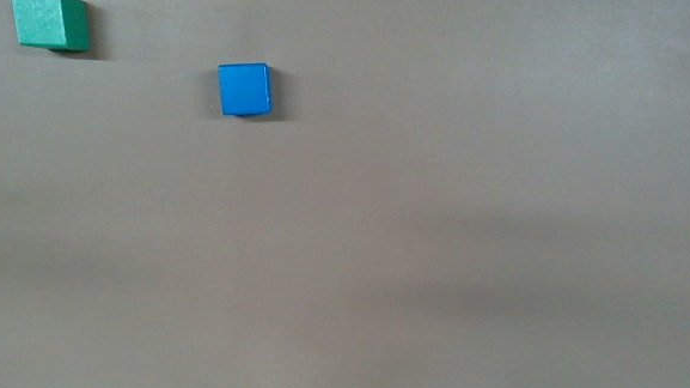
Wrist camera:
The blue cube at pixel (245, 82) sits 48cm from the camera.
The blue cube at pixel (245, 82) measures 5cm across.
